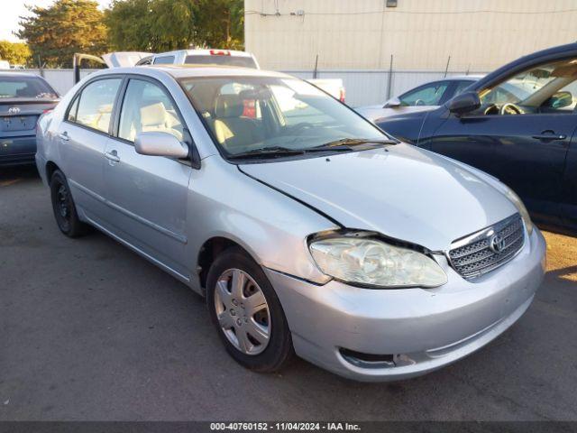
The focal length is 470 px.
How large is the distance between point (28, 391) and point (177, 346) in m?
0.79

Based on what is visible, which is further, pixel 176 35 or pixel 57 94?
pixel 176 35

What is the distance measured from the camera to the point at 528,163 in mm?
3564

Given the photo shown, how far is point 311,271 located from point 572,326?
79.7 inches

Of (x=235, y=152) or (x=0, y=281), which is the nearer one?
(x=235, y=152)

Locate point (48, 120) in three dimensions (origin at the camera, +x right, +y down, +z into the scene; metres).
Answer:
(-2.42, -0.97, 4.69)

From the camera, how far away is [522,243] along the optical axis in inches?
100

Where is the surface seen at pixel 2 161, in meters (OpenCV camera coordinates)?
(-4.01, -0.78, 6.54)

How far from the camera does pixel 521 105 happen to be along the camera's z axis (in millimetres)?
4211

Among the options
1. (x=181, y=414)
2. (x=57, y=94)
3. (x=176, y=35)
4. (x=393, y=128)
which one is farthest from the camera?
(x=176, y=35)

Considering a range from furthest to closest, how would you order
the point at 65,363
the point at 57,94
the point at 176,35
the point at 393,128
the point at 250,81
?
the point at 176,35 > the point at 57,94 > the point at 393,128 > the point at 250,81 > the point at 65,363

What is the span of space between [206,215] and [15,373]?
1.37 meters

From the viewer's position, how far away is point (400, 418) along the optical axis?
222 cm

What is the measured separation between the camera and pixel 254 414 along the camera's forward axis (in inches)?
89.0

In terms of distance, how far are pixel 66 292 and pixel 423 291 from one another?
108 inches

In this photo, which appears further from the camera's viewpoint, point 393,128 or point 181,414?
point 393,128

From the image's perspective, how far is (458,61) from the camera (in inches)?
784

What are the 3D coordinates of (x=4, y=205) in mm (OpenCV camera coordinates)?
(-3569, -141, 5852)

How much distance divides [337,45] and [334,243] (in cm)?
2044

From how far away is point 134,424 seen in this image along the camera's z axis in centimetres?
219

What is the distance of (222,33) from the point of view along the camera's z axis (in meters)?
29.7

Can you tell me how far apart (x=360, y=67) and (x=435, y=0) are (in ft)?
13.1

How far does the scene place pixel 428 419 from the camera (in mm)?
2211
